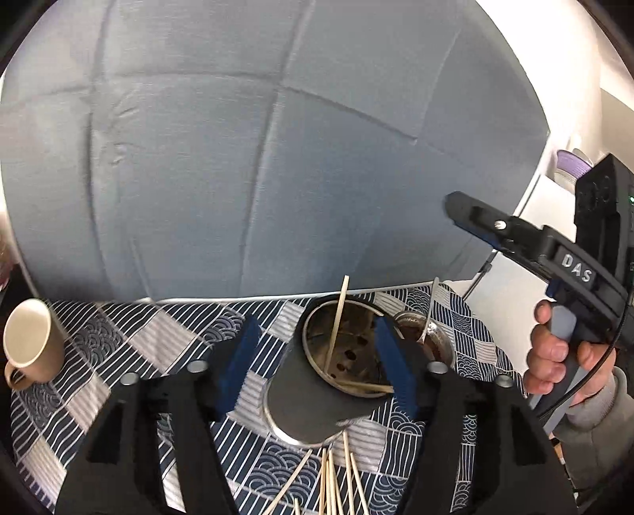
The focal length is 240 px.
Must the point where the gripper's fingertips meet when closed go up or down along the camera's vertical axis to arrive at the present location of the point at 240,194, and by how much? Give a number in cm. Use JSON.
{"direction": "up", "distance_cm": 10.7}

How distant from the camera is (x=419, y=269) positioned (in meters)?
0.54

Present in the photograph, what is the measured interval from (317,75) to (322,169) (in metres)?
0.12

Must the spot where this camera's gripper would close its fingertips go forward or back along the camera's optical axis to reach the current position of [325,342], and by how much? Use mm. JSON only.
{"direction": "forward", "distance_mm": 88}

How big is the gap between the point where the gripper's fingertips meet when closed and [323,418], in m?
0.11

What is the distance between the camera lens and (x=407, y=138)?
29.0 centimetres

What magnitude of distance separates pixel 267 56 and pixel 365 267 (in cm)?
37.4

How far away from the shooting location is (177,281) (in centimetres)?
30.5

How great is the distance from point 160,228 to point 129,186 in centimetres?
6.6

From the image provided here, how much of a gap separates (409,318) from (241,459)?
1.235 ft

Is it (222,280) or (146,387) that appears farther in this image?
(222,280)

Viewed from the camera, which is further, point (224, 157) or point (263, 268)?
point (263, 268)

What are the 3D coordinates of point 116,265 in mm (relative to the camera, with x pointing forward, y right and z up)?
(245, -265, -9)

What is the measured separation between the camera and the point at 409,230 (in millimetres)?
424

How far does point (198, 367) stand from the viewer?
0.08 m

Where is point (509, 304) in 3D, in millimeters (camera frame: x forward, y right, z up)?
(651, 686, -164)

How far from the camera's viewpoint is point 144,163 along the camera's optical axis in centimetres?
19.2

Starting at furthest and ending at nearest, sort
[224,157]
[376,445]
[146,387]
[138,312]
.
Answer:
1. [138,312]
2. [376,445]
3. [224,157]
4. [146,387]

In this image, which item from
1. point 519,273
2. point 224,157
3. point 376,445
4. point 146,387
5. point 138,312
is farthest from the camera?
point 519,273

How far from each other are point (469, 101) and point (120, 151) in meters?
0.49

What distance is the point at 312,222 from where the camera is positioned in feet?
1.08

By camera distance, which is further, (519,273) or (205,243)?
(519,273)

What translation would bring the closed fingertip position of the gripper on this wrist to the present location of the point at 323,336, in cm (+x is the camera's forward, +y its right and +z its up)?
(9.2, 0.7, -3.9)

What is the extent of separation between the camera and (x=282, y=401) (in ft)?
0.67

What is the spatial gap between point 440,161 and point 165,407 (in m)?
0.43

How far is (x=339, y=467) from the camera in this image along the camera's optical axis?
0.21 meters

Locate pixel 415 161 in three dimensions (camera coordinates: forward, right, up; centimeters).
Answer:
(32.2, 14.9, 14.3)
